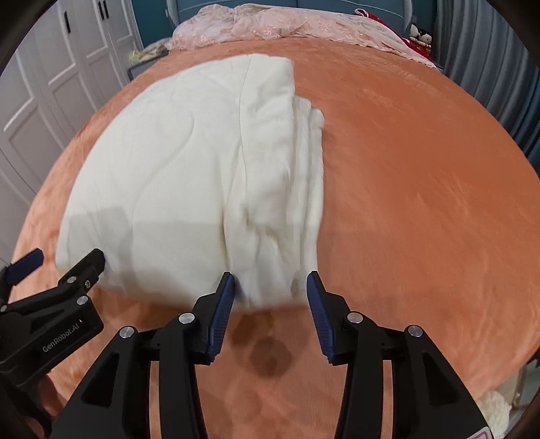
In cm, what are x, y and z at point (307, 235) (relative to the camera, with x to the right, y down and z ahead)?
(2.5, 0.6, 14.4)

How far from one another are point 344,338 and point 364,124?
31.9 cm

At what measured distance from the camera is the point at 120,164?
0.13 m

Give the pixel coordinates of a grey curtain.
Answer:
(500,68)

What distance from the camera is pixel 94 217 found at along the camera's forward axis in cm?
12.1

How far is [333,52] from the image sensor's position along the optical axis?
1.931 feet

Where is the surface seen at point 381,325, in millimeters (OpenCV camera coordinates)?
(90, 80, 141)

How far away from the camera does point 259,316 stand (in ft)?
0.50

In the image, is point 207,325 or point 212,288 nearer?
point 207,325

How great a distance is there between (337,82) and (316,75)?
0.217 feet

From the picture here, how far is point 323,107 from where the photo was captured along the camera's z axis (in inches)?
12.23

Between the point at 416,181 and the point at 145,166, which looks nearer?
the point at 145,166

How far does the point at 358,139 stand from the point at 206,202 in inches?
9.38

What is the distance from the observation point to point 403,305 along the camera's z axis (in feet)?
0.48

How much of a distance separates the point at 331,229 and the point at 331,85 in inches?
14.58

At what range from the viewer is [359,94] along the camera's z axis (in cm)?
34.8

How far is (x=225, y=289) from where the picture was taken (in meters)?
0.10
